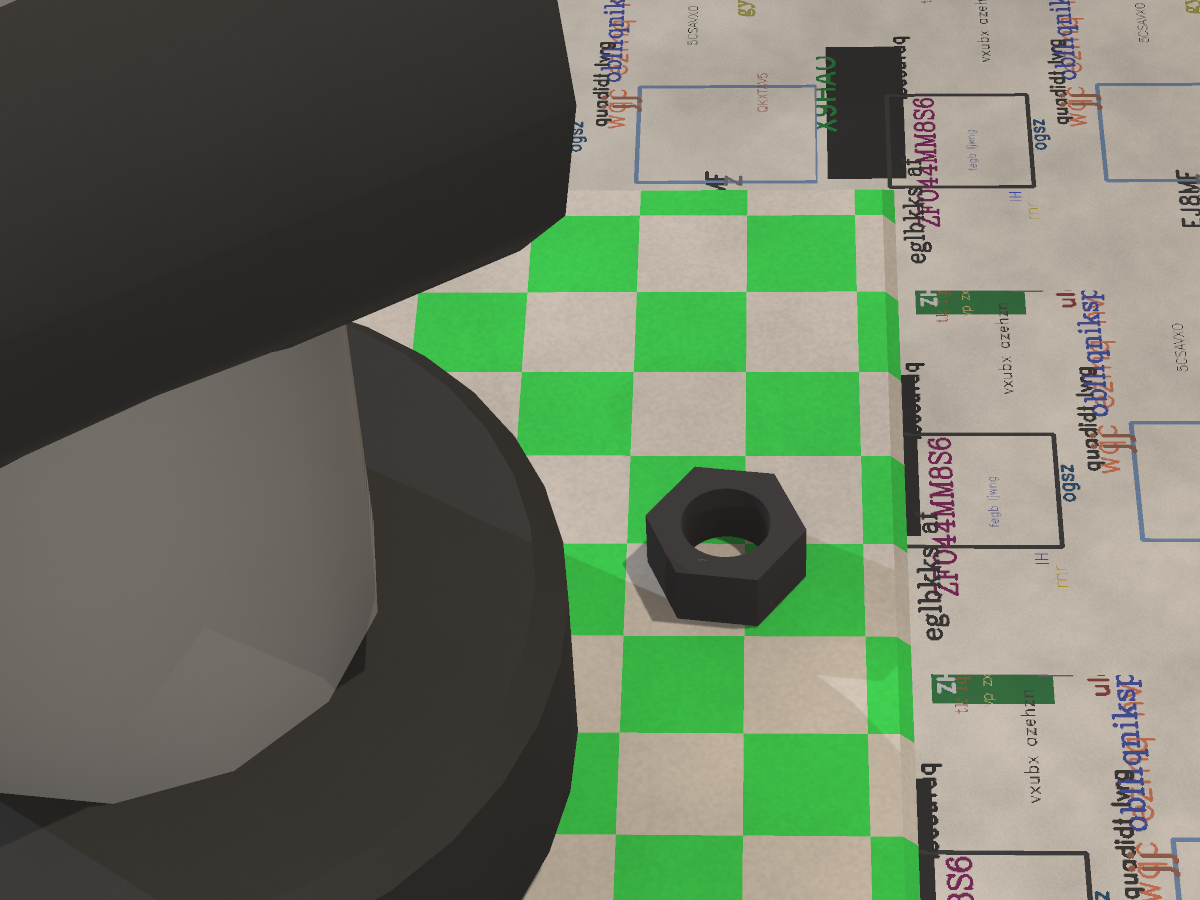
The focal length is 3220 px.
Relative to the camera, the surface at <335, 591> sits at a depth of 384mm.
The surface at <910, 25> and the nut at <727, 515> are 1071mm apart.
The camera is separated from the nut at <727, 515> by 449mm.
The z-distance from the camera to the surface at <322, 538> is 375mm.
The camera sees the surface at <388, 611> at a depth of 400mm.
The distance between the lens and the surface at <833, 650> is 438mm.
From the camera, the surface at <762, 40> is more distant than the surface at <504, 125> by 1167mm.
